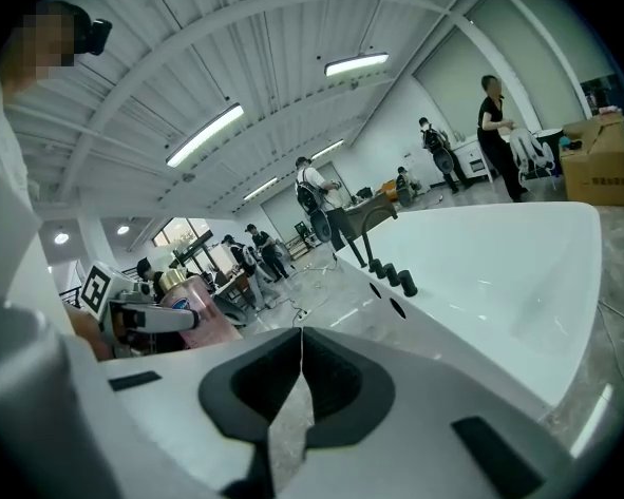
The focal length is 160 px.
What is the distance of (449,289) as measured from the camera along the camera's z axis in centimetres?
40.3

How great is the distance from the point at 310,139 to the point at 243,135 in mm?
2489

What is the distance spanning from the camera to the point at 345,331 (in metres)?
1.27

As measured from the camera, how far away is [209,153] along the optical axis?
2.28m

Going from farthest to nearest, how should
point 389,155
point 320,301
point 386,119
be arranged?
point 389,155
point 386,119
point 320,301

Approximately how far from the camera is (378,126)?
388.4 centimetres

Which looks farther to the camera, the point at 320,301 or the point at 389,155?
the point at 389,155

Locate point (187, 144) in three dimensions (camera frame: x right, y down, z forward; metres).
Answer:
(-1.473, -1.275, 1.402)

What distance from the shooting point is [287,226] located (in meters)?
5.04

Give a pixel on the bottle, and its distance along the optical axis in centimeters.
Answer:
[196,308], 17.4 centimeters

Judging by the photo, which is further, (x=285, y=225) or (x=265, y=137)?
(x=285, y=225)

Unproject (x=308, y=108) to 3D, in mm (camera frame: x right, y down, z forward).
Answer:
(-38, -2649, 2430)

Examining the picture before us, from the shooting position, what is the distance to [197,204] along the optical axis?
353.8cm

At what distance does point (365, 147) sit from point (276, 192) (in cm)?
351.3

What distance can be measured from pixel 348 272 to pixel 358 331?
1.620 feet

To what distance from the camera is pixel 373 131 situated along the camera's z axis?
4202 millimetres

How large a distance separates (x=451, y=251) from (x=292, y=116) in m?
3.24

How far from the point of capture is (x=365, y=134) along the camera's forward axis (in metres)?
4.59

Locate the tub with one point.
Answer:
(497,272)
